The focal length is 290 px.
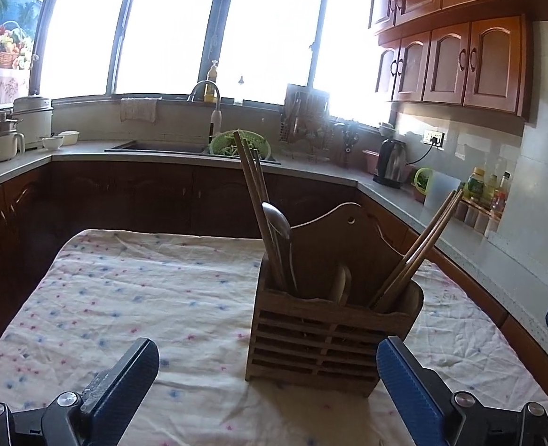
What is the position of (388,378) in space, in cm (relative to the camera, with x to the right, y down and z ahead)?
(4.4, 5.7, 9.1)

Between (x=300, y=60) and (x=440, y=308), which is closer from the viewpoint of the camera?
(x=440, y=308)

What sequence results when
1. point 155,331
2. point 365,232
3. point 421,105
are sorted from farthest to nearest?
point 421,105, point 155,331, point 365,232

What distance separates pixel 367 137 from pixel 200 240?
1.512 meters

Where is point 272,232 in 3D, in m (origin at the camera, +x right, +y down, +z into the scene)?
(-0.001, 0.008, 0.224)

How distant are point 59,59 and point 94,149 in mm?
1099

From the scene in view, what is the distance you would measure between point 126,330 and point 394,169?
1335mm

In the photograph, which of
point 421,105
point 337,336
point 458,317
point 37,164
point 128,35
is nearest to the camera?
point 337,336

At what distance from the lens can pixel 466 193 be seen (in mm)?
1090

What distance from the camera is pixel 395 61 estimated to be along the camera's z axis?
1.397 metres

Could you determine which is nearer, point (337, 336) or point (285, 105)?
point (337, 336)

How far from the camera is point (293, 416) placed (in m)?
0.230

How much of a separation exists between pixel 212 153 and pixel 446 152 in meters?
1.235

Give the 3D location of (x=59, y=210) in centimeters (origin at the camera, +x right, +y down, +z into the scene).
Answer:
(-100.6, -9.3, 109.7)

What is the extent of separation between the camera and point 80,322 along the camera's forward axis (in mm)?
281

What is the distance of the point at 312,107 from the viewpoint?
4.900ft

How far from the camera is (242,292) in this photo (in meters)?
0.409

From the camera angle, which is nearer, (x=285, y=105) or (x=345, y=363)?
(x=345, y=363)

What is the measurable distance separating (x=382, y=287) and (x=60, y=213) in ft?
4.574

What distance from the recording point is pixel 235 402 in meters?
0.234

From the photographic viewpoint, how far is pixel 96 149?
1155 mm

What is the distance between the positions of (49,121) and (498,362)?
1.989m

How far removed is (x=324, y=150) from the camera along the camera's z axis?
1594 millimetres
